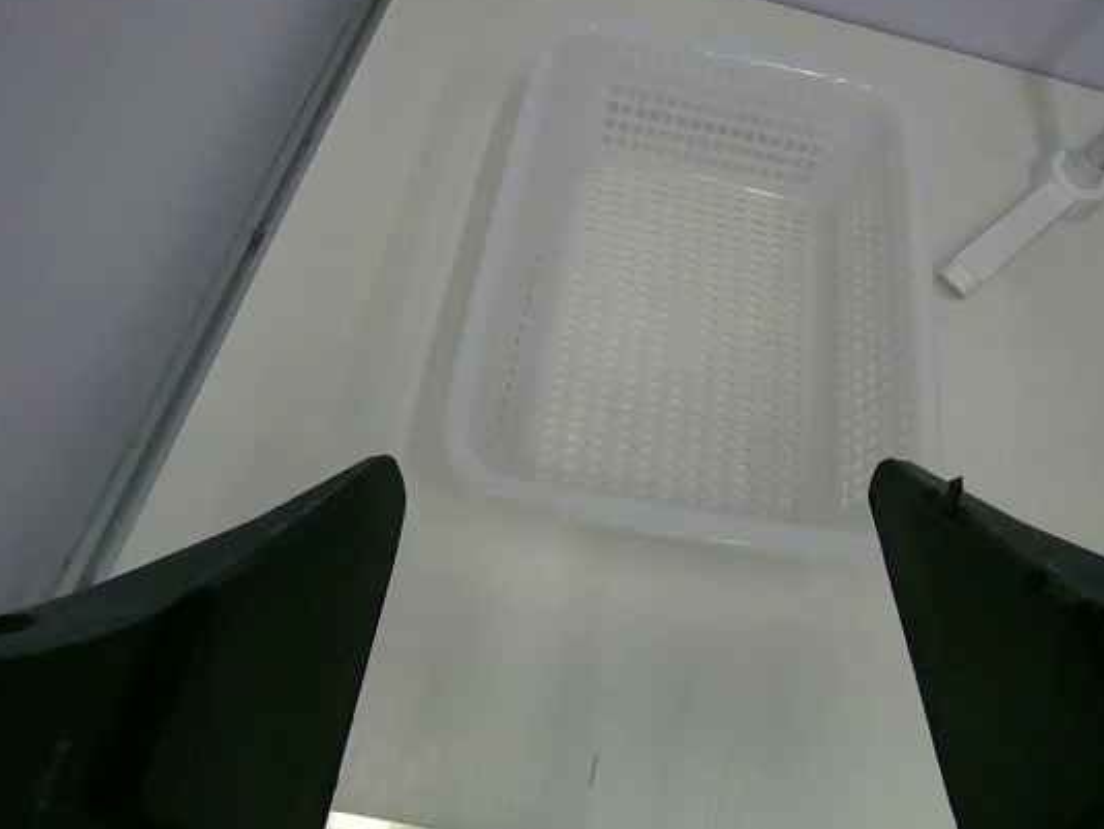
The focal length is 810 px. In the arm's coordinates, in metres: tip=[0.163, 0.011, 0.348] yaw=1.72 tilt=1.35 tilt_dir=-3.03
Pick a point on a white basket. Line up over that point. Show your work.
White basket: pixel (675, 528)
Going straight down, the gripper lands at: (546, 686)
Offset right in the image ≈ 0.053 m
Offset up in the image ≈ 0.065 m
Image right, in the arm's axes = (cos(yaw), sin(yaw)) = (cos(1.72), sin(1.72)) = (-0.149, 0.989)
Image up, in the arm's axes = (-sin(yaw), cos(yaw)) = (-0.989, -0.149)
Move = offset right * image right + offset up * image up = 0.053 * (-0.149, 0.989) + 0.065 * (-0.989, -0.149) = (-0.072, 0.043) m
Goal = tip + move = (0.163, 0.011) + (-0.072, 0.043) = (0.091, 0.054) m
Length of the move = sqrt((-0.072)^2 + 0.043^2) = 0.084 m
Lined up to begin with (within 0.02 m)? 0.084 >= 0.02, so no
